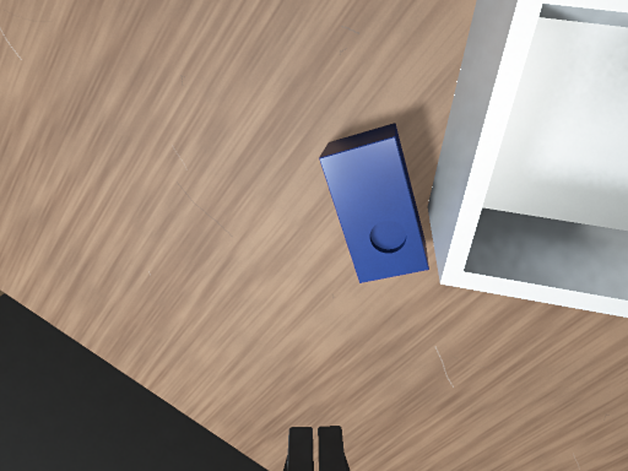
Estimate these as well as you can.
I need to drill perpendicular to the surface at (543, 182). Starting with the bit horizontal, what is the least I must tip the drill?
~90 degrees.
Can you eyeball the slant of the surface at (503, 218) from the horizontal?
~90 degrees.
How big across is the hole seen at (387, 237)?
~2 centimetres.
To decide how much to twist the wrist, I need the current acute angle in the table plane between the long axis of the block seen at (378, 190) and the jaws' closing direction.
~73 degrees.
